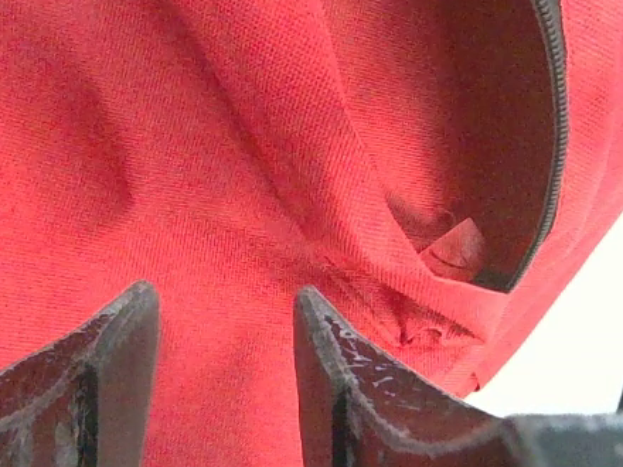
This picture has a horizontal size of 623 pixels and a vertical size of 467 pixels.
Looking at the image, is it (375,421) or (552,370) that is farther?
(552,370)

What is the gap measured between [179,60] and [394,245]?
85 mm

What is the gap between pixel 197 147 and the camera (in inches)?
7.49

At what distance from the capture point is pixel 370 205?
0.551 ft

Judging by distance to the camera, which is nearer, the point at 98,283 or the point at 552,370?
the point at 98,283

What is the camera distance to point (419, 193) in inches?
8.48

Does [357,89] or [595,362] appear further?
[595,362]

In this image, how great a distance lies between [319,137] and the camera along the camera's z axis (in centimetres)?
15.5

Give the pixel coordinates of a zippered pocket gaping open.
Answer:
(487, 60)

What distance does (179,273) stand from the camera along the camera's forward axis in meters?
0.189

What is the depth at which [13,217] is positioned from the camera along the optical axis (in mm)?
157

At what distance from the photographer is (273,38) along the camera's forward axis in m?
0.145

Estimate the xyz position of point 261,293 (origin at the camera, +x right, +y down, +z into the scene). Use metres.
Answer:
(-0.017, 0.020, 0.204)

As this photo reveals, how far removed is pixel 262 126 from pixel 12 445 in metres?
0.121

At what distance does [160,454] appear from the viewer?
0.179m

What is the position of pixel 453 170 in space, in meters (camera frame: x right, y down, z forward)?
(0.047, -0.021, 0.212)

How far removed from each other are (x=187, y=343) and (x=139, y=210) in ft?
0.144

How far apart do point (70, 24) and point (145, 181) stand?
0.163 feet
